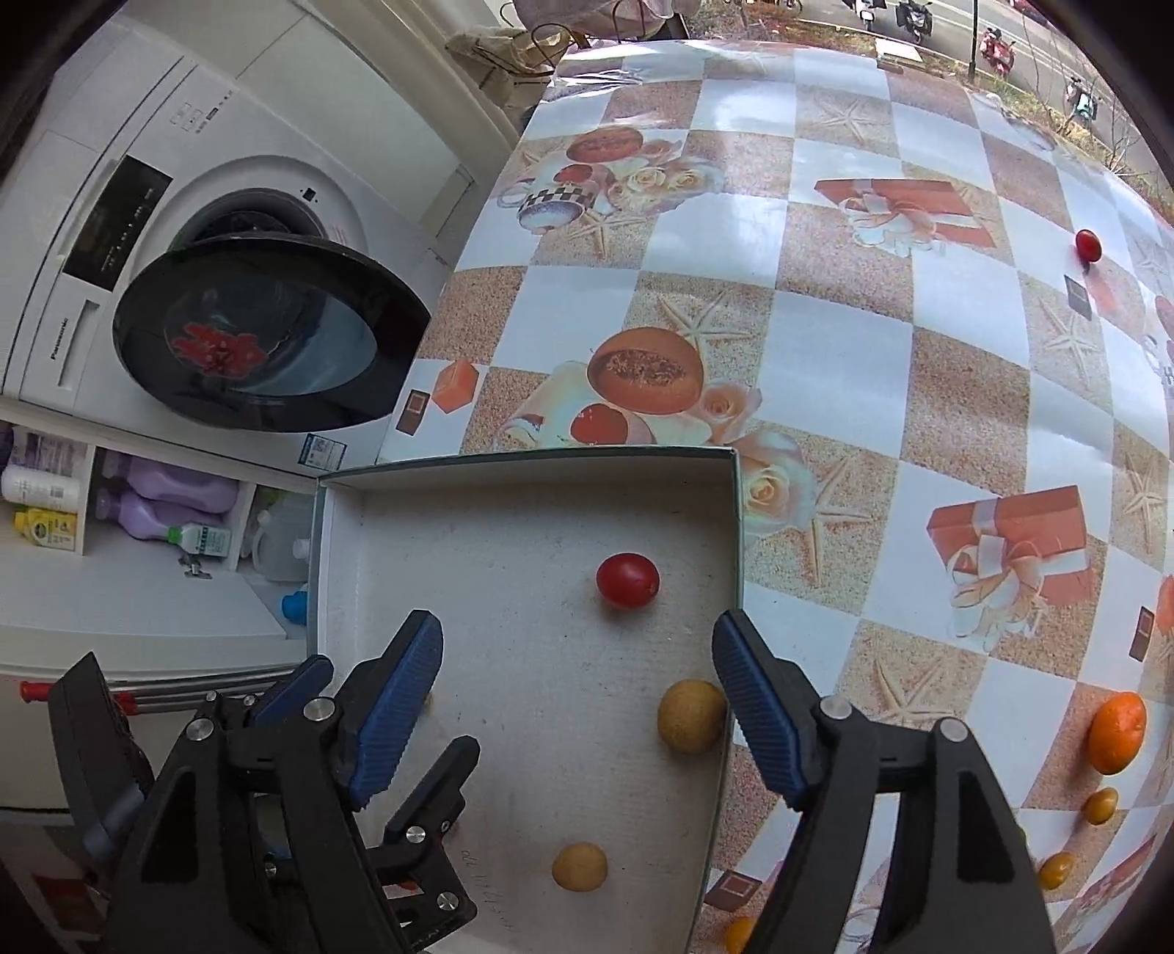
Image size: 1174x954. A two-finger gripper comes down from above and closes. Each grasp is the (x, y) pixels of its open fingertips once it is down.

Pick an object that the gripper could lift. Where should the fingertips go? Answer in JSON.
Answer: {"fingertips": [[630, 528], [634, 634]]}

